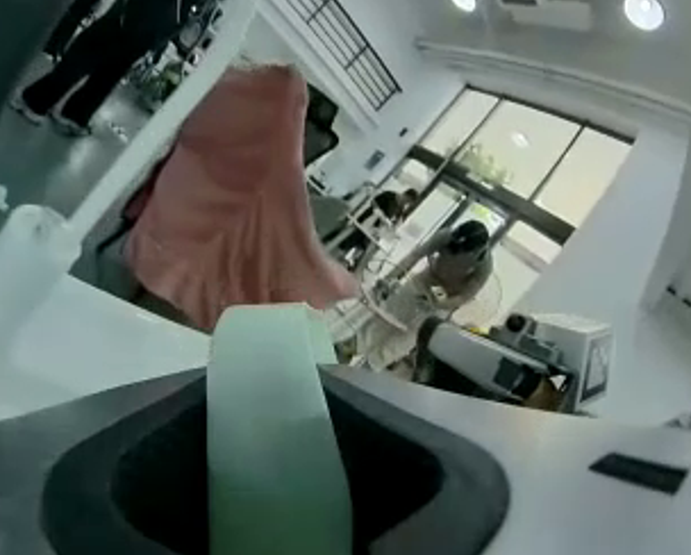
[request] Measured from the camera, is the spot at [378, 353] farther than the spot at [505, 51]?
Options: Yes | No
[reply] No
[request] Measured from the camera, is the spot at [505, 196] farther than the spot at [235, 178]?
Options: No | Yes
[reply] Yes
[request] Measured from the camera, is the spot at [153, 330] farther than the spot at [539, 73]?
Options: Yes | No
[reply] No
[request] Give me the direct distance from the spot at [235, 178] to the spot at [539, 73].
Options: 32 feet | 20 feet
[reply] 20 feet
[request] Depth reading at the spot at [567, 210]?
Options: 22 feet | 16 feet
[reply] 16 feet
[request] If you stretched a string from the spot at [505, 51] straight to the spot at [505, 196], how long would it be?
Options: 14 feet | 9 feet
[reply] 9 feet
